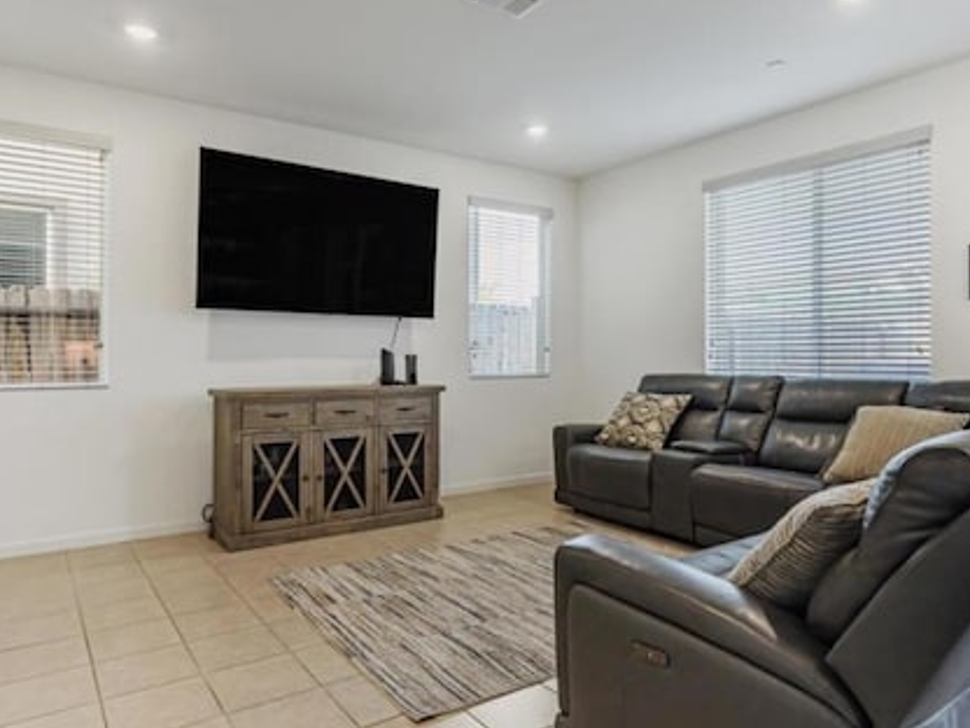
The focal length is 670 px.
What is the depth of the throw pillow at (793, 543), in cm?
141.1
